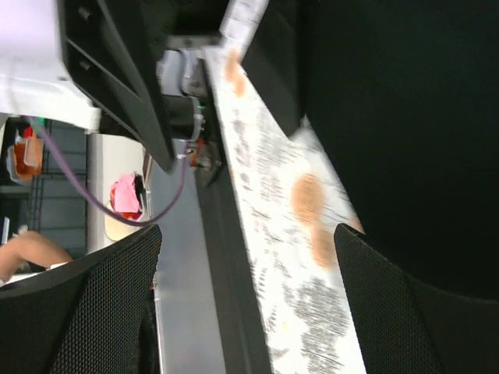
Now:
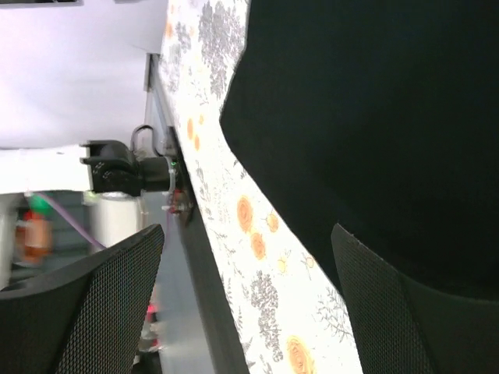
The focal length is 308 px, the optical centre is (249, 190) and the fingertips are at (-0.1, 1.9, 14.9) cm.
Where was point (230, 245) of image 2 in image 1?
[272, 230]
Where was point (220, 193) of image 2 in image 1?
[267, 160]
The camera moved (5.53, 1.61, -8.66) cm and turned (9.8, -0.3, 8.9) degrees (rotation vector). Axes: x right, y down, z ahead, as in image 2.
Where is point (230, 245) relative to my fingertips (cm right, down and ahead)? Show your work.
Match in image 1: (272, 230)
Lens distortion: small
With the camera's turn undone = (272, 230) rotated by (-9.8, 0.3, -8.9) degrees = (285, 281)
Shift in x = 285 - 230 = 55 px
Pixels from centre = 285 - 249 = 36 px
Depth = (focal length · move right - pixels from centre · move ahead) / shift = (308 · 5.53 - 36 · (-8.66)) / 55 = (1703.24 - (-311.76)) / 55 = 2015 / 55 = 36.6 cm
Right of the camera = (x - centre x) · depth / focal length = (230 - 249) · 36.6 / 308 = -2.3 cm
Down from the camera = (y - centre y) · depth / focal length = (245 - 190) · 36.6 / 308 = 6.5 cm
From the fingertips = (right, down, depth) - fingertips = (-2.3, 6.5, 36.6) - (-0.1, 1.9, 14.9) = (-2.2, 4.6, 21.7) cm
Between the fingers? no
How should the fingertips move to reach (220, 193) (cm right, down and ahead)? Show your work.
Match in image 1: (267, 160)
Lens distortion: small
With the camera's turn undone = (267, 160) rotated by (-9.8, 0.3, -8.9) degrees = (268, 210)
Shift in x = 268 - 220 = 48 px
Pixels from centre = 268 - 249 = 19 px
Depth = (focal length · move right - pixels from centre · move ahead) / shift = (308 · 5.53 - 19 · (-8.66)) / 48 = (1703.24 - (-164.54)) / 48 = 1867.78 / 48 = 38.9 cm
Right of the camera = (x - centre x) · depth / focal length = (220 - 249) · 38.9 / 308 = -3.7 cm
Down from the camera = (y - centre y) · depth / focal length = (193 - 190) · 38.9 / 308 = 0.4 cm
From the fingertips = (right, down, depth) - fingertips = (-3.7, 0.4, 38.9) - (-0.1, 1.9, 14.9) = (-3.6, -1.5, 24.0) cm
Between the fingers? no
